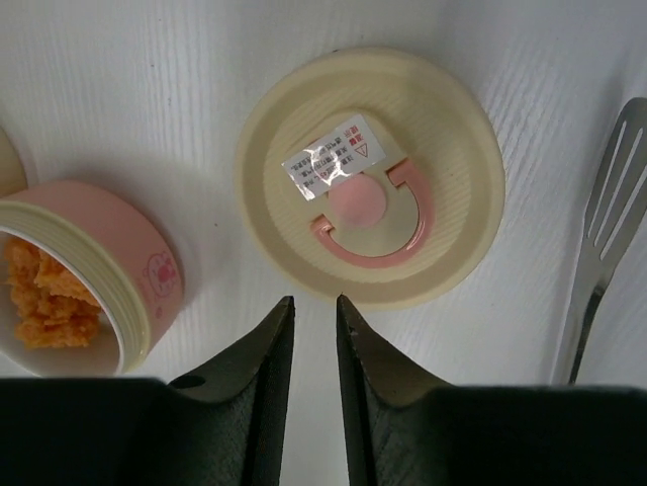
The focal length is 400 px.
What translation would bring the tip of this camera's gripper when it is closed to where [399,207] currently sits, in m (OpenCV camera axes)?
(0.036, -0.037, 0.016)

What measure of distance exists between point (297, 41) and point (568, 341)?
190 mm

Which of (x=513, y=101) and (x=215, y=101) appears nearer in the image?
(x=513, y=101)

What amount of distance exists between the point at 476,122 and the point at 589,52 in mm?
44

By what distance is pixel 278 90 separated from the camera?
6.04 inches

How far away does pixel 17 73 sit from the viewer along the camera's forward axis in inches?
7.84

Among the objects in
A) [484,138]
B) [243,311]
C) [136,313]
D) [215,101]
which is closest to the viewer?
[484,138]

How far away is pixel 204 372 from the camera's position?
0.256 feet

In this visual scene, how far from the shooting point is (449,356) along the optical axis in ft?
0.723

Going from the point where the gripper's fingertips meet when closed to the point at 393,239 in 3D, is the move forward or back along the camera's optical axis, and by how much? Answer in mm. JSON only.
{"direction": "forward", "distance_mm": 25}

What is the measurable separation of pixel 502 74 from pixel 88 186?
0.208 m

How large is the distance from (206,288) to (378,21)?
0.560 ft

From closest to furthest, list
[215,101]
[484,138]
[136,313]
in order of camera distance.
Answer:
[484,138]
[215,101]
[136,313]

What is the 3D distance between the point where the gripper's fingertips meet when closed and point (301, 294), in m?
0.076

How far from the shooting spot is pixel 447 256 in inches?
6.90

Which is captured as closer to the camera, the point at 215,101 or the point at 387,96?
the point at 387,96

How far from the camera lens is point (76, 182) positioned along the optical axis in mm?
218

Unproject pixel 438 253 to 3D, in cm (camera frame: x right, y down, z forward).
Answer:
(5.1, 0.3, 17.7)

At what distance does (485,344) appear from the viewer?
21.0cm

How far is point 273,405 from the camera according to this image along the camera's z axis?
69 mm

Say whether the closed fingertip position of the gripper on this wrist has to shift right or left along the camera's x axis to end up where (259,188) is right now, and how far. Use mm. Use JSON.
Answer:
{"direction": "left", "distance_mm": 26}

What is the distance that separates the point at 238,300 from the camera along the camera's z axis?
23.9 centimetres

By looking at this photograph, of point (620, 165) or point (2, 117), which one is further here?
point (2, 117)

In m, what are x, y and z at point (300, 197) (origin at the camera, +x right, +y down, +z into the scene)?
(-0.010, -0.022, 0.177)

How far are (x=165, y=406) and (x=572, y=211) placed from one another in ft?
0.587

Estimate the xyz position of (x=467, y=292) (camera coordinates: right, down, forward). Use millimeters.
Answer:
(72, 23, 197)

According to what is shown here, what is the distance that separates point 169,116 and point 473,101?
13.8 centimetres
